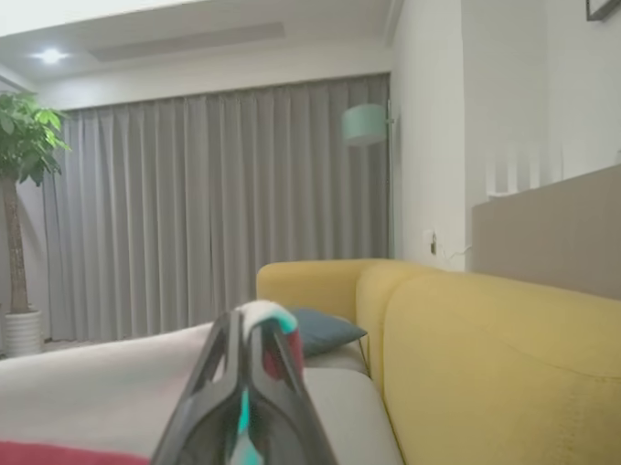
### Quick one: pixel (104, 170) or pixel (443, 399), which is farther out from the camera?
pixel (104, 170)

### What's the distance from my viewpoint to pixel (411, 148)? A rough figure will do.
2.9 meters

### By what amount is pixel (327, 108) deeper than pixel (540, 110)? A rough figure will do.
2.1 meters

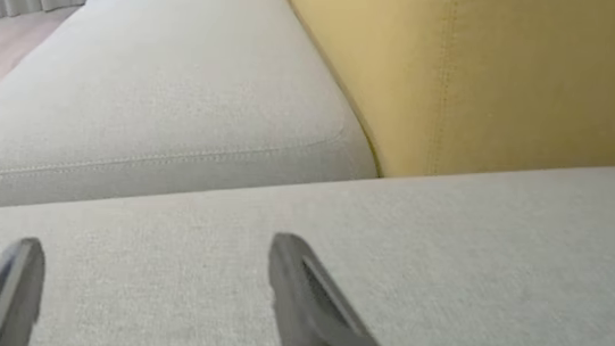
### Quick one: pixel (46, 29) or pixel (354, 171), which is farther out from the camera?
pixel (46, 29)

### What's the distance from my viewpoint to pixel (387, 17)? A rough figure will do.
0.6 meters

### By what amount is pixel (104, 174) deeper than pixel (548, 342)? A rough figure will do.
0.3 meters

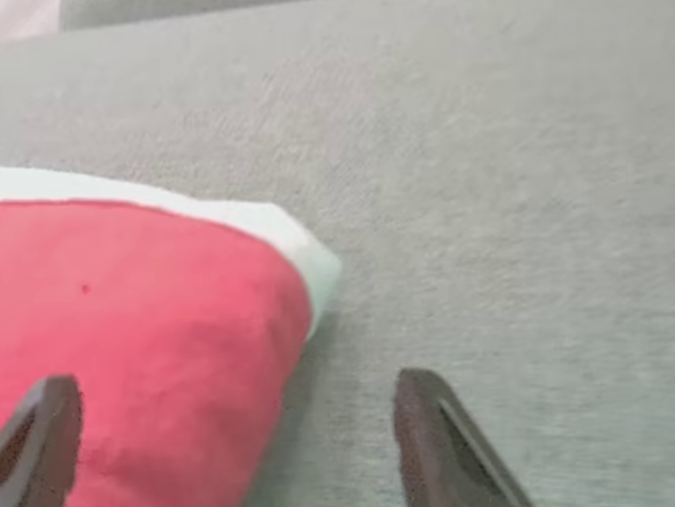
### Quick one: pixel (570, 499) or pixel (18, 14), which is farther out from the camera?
pixel (18, 14)

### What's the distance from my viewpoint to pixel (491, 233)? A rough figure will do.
0.2 meters

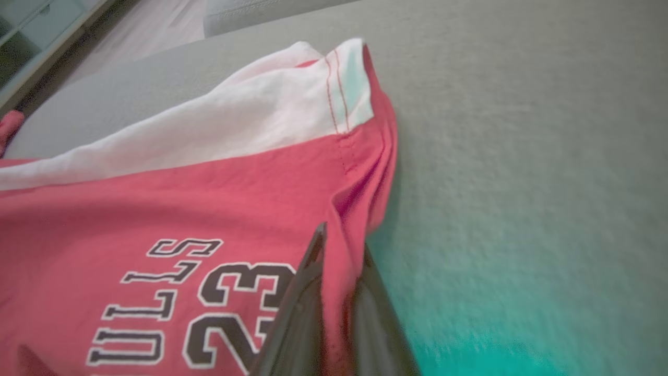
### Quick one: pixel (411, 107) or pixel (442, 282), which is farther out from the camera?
pixel (411, 107)

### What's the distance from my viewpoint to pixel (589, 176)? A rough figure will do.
0.1 meters

